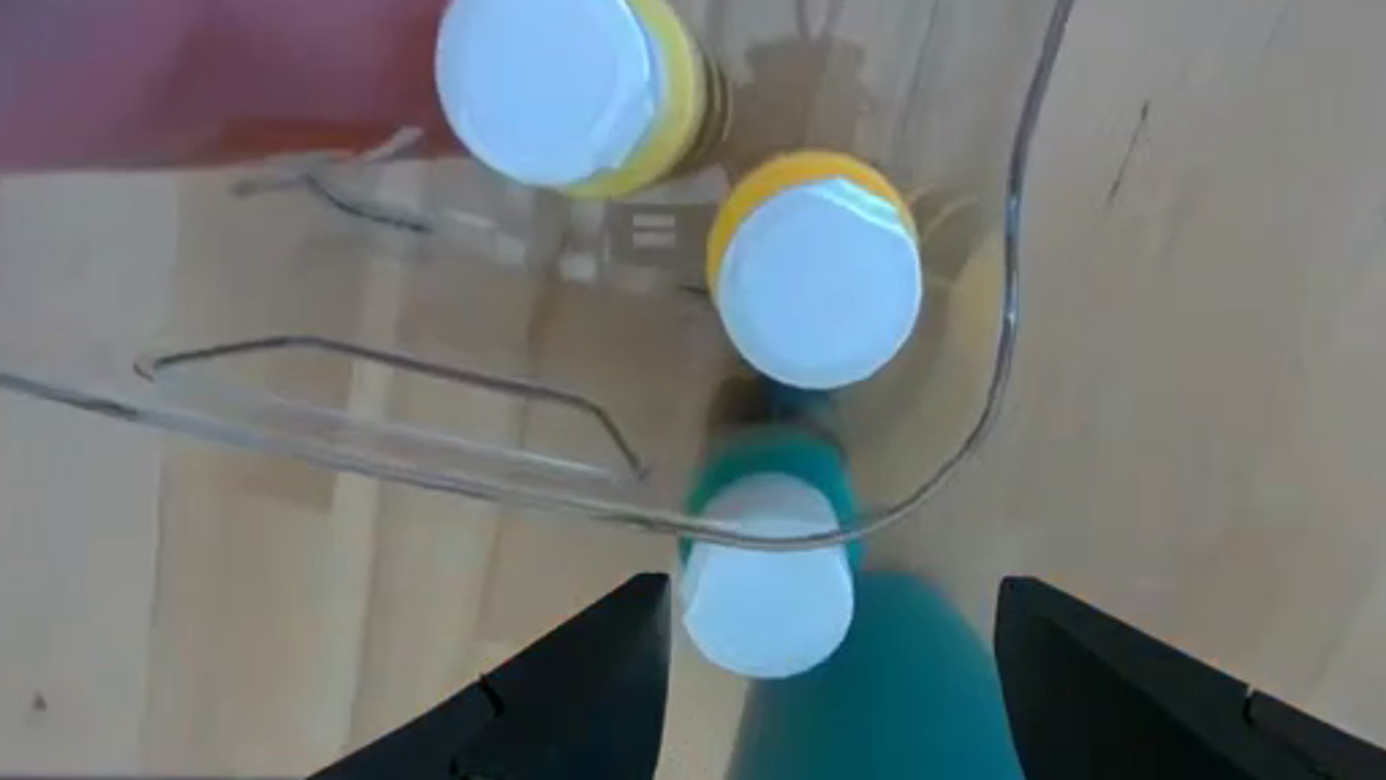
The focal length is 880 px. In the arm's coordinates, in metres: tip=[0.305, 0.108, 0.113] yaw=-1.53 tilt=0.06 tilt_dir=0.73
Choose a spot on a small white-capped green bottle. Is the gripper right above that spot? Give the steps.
Small white-capped green bottle: pixel (765, 596)
Where the gripper would land: (824, 535)
Error right in the image ≈ -0.008 m
Error up in the image ≈ -0.010 m
Image right, in the arm's axes = (cos(yaw), sin(yaw)) = (cos(-1.53), sin(-1.53)) = (0.041, -0.999)
Image up, in the arm's axes = (-sin(yaw), cos(yaw)) = (0.999, 0.041)
Move = error right · image right + error up · image up = -0.008 · (0.041, -0.999) + (-0.010) · (0.999, 0.041) = (-0.010, 0.008) m
Goal = tip + move = (0.305, 0.108) + (-0.010, 0.008) = (0.295, 0.116) m
Distance to move = √((-0.010)² + 0.008²) = 0.013 m
Lined up (within 0.02 m)? 0.013 < 0.02, so yes
